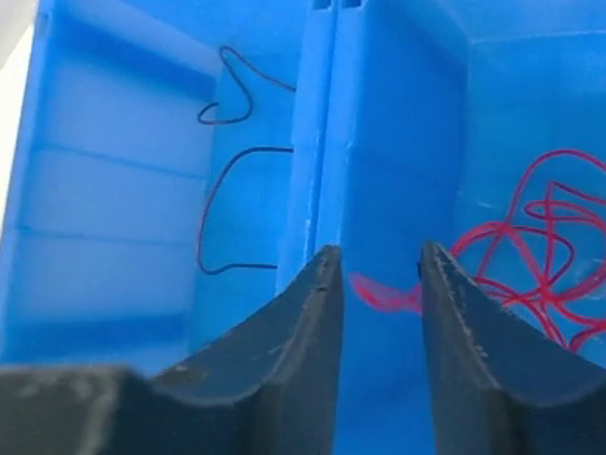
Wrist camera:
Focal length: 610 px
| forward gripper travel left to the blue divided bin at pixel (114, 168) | 4.3 inches |
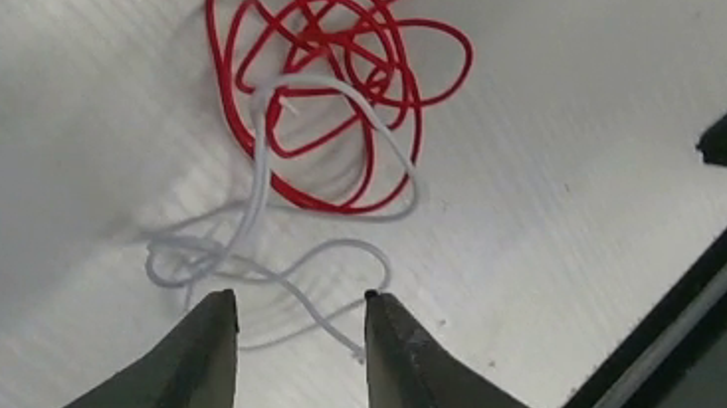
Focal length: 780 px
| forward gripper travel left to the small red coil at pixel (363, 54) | 3.1 inches |
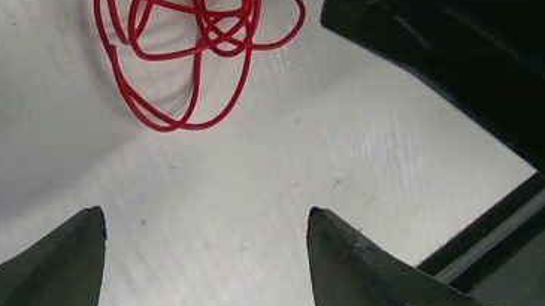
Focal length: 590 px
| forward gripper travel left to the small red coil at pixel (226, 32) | 2.2 inches |
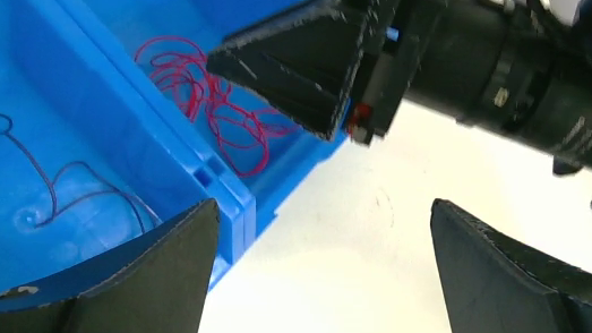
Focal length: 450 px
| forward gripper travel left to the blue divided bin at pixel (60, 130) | 5.2 inches |
